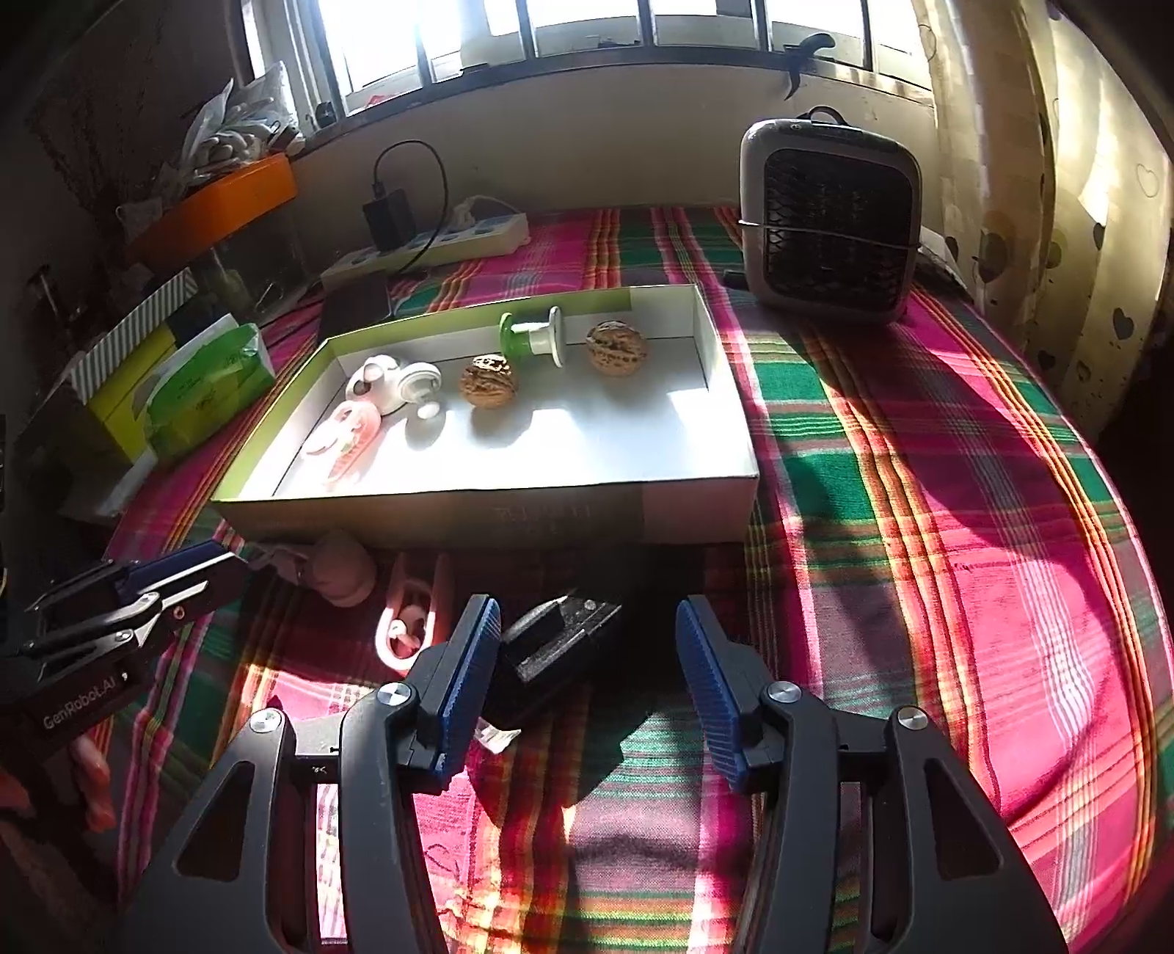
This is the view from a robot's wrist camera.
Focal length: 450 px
To move the walnut @ (617, 349) onto the spot of the grey fan heater @ (829, 194) by the shortest path, which way does it go in the image, right or left?
1: right 2: left
=> 1
Does the grey fan heater @ (829, 194) sit sideways between the walnut @ (617, 349) and the image's right edge?
1: yes 2: no
=> 1
If you crop this photo a little at a time from the top edge, which of the walnut @ (617, 349) or the grey fan heater @ (829, 194) gets cut off first?
1: the walnut 2: the grey fan heater
=> 2
